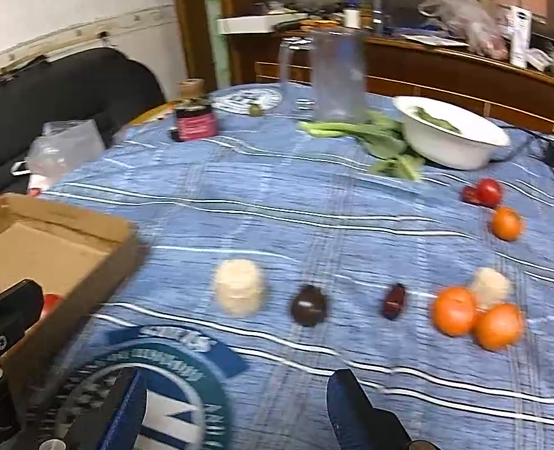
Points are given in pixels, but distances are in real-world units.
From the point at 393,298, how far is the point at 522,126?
86.0cm

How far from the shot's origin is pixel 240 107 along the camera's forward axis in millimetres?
613

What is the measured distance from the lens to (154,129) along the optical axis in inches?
21.83

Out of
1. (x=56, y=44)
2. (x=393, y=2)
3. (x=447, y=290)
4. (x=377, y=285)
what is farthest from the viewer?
(x=56, y=44)

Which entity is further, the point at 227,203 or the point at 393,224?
the point at 227,203

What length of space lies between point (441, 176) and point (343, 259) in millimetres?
197

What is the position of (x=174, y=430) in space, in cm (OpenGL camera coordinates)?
(-5.4, -11.0, -17.3)

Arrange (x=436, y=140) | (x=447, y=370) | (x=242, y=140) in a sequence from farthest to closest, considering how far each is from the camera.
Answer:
(x=242, y=140) > (x=436, y=140) > (x=447, y=370)

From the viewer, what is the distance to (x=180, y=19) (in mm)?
1332

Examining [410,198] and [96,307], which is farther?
[410,198]

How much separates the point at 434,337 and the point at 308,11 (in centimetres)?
127.5

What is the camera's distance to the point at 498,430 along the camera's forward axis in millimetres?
161

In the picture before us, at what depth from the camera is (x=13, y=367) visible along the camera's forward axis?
0.562ft

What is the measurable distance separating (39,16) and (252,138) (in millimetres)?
1214

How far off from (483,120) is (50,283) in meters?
0.535

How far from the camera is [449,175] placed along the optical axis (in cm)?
39.8

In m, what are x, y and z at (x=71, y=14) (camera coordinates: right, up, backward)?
(-0.765, 0.873, -1.143)

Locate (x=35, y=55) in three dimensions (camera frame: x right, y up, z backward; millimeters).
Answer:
(-860, 673, -1076)

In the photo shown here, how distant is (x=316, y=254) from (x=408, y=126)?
9.15 inches

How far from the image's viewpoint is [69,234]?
0.315 metres

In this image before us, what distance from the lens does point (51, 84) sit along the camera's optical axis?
1017mm

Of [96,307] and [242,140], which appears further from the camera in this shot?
[242,140]

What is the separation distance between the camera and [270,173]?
39.7 cm
